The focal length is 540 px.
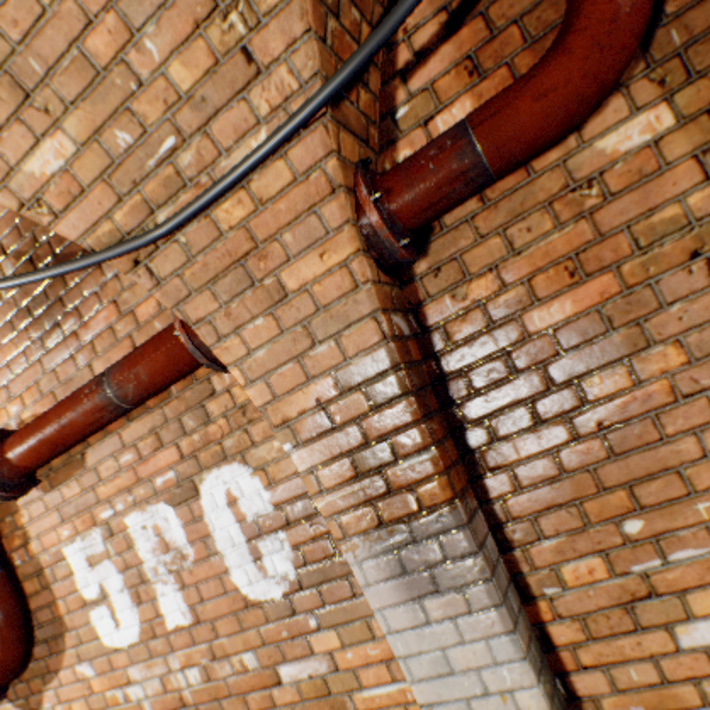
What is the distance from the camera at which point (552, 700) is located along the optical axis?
171 cm

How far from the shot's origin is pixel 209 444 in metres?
2.37

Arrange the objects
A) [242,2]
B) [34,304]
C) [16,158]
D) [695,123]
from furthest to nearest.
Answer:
[34,304], [16,158], [695,123], [242,2]

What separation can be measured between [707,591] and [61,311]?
9.56ft

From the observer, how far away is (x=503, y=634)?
1.69m

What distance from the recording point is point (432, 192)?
5.77 feet

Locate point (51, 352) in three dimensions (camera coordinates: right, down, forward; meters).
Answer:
(-1.56, 0.00, 2.74)

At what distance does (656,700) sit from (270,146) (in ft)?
6.95

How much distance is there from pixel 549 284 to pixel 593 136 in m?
0.45

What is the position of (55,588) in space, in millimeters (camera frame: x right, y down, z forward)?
(-1669, 1300, 2842)

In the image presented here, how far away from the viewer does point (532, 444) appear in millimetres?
1834

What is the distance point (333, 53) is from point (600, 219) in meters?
0.94

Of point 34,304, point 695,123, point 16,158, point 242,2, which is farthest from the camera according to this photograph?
point 34,304

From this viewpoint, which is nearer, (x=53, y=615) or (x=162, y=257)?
(x=162, y=257)

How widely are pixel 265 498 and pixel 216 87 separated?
1519 millimetres

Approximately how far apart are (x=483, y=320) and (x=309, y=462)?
779 millimetres

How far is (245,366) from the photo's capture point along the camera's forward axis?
1.94 meters

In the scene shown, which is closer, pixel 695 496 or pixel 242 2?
pixel 242 2

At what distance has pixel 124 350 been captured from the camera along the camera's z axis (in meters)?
2.54

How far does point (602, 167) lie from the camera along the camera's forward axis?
1738 millimetres

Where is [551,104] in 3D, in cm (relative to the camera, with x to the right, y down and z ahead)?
(54, -68, 161)

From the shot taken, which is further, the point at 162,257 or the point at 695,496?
the point at 162,257

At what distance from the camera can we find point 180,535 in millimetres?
2464
